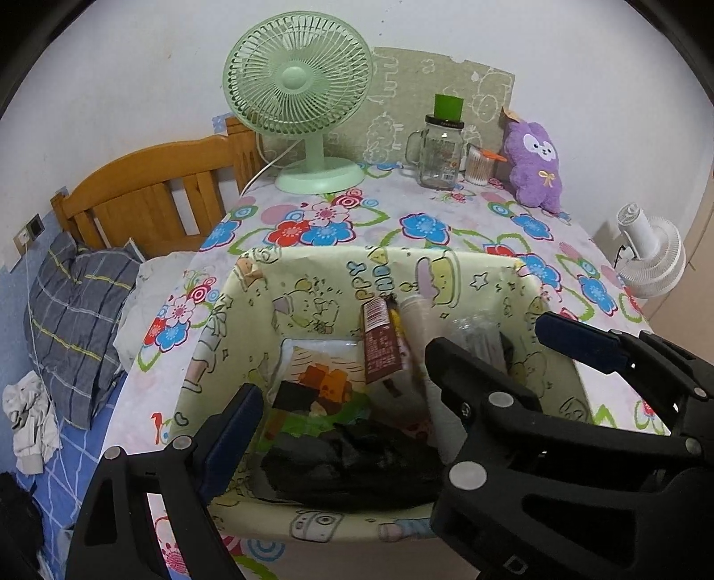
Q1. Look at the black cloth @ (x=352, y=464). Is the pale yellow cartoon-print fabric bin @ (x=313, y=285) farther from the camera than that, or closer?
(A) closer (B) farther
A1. B

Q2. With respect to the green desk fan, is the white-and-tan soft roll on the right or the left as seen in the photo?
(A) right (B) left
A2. A

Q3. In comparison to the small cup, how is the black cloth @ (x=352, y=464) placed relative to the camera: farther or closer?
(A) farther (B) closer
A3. B

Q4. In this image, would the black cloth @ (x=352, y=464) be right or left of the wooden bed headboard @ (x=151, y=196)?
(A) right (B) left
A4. A

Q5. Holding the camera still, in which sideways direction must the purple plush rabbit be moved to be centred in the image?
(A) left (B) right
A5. A

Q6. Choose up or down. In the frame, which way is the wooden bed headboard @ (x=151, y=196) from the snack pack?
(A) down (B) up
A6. B

